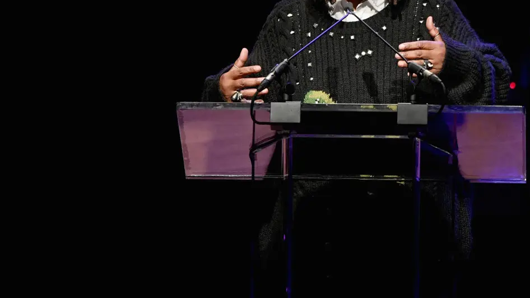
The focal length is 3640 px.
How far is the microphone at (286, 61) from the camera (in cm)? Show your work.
Opposite edges: (348, 10), (251, 120)
Real span parallel to the image plane ≈ 35.2 cm
Span in the image = sqrt((348 - 251)^2 + (120 - 10)^2) = 147 px
Distance = focal length * real span / span in the image = 3640 * 35.2 / 147 = 871.6 cm
